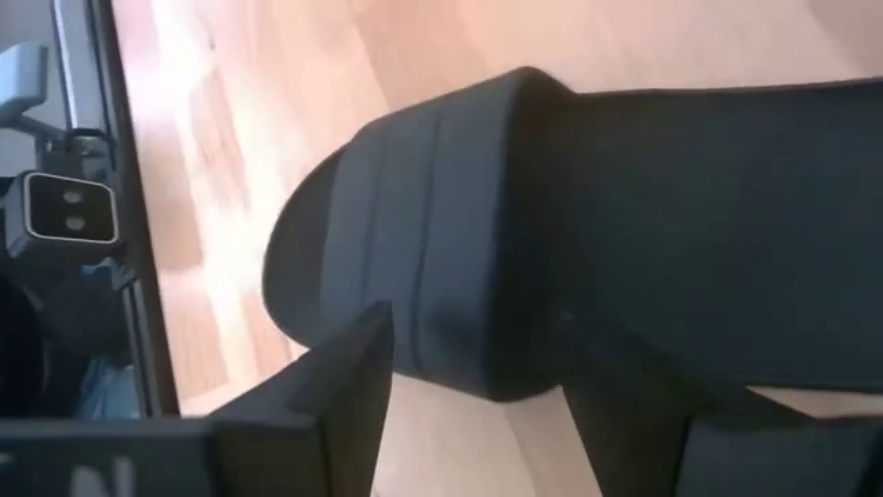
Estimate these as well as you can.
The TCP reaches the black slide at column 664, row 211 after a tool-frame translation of 2 inches to the right, 1 inch up and 1 inch forward.
